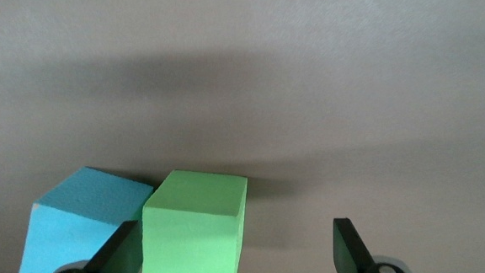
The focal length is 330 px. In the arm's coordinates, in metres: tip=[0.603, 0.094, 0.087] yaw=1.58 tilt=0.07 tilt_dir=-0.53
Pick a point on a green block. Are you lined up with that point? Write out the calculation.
Green block: at (193, 219)
Spot straight below the gripper: (248, 161)
Offset right in the picture ≈ -0.030 m
Offset up in the picture ≈ -0.015 m
Picture right, in the arm's axes = (cos(yaw), sin(yaw)) = (cos(1.58), sin(1.58)) = (-0.009, 1.000)
Picture up, in the arm's axes = (-sin(yaw), cos(yaw)) = (-1.000, -0.009)
Move = offset right × picture right + offset up × picture up = -0.030 × (-0.009, 1.000) + (-0.015) × (-1.000, -0.009) = (0.015, -0.030) m
Target = tip + move = (0.603, 0.094) + (0.015, -0.030) = (0.618, 0.064) m
Distance to move = √(0.015² + (-0.030)²) = 0.034 m
Lined up (within 0.02 m)? 0.034 ≥ 0.02, so no
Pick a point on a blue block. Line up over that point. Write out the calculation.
Blue block: at (77, 216)
Spot straight below the gripper: (248, 161)
Offset right in the picture ≈ -0.104 m
Offset up in the picture ≈ -0.015 m
Picture right, in the arm's axes = (cos(yaw), sin(yaw)) = (cos(1.58), sin(1.58)) = (-0.009, 1.000)
Picture up, in the arm's axes = (-sin(yaw), cos(yaw)) = (-1.000, -0.009)
Move = offset right × picture right + offset up × picture up = -0.104 × (-0.009, 1.000) + (-0.015) × (-1.000, -0.009) = (0.016, -0.104) m
Target = tip + move = (0.603, 0.094) + (0.016, -0.104) = (0.619, -0.010) m
Distance to move = √(0.016² + (-0.104)²) = 0.105 m
Lined up already (within 0.02 m)? 0.105 ≥ 0.02, so no
